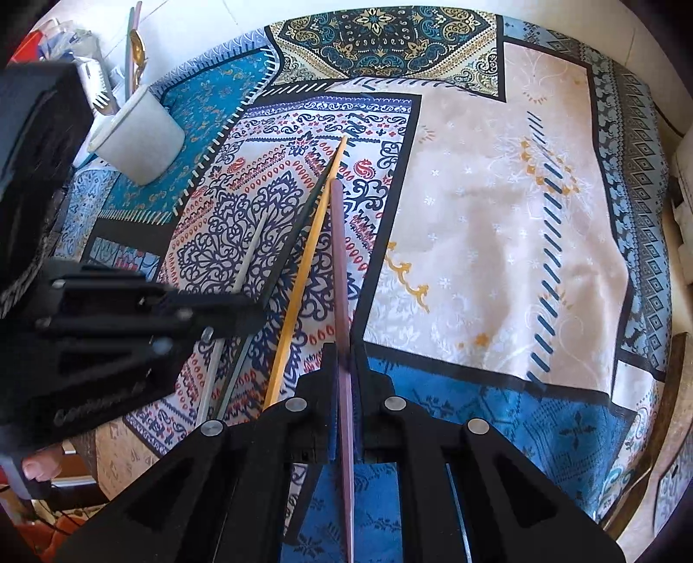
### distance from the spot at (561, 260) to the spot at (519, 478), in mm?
That's roughly 128 mm.

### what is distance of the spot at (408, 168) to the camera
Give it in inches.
Its depth is about 6.0 in.

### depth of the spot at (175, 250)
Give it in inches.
The depth is 7.3 in.

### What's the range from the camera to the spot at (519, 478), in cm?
It's 4.3 cm away.

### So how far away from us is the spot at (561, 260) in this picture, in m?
About 0.115 m.

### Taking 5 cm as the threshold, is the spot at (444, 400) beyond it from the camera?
yes

